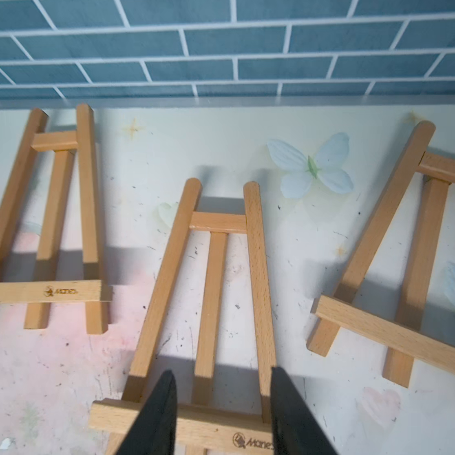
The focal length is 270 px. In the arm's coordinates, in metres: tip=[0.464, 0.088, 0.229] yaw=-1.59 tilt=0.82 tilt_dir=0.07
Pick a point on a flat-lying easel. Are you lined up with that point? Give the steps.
Flat-lying easel: at (210, 429)
Spot straight below the gripper: (236, 346)
Offset right in the image ≈ -0.023 m
Offset up in the image ≈ -0.060 m
Image right, in the arm's axes = (cos(yaw), sin(yaw)) = (cos(-1.59), sin(-1.59)) = (-0.019, -1.000)
Image up, in the arm's axes = (-sin(yaw), cos(yaw)) = (1.000, -0.019)
Move = offset right * image right + offset up * image up = -0.023 * (-0.019, -1.000) + (-0.060) * (1.000, -0.019) = (-0.060, 0.024) m
Target = tip + move = (0.464, 0.088) + (-0.060, 0.024) = (0.404, 0.112) m
Length of the move = sqrt((-0.060)^2 + 0.024^2) = 0.065 m
Lined up (within 0.02 m)? 0.065 >= 0.02, so no
